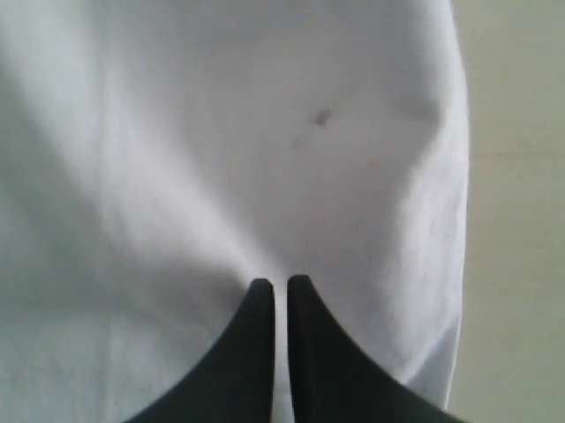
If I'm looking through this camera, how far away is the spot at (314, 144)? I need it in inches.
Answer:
5.1
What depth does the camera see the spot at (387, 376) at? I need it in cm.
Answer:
7.3
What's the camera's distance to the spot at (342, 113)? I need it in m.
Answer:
0.128
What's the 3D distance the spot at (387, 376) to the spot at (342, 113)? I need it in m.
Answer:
0.078
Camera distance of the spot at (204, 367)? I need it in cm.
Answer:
7.6
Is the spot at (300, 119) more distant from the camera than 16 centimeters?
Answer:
no
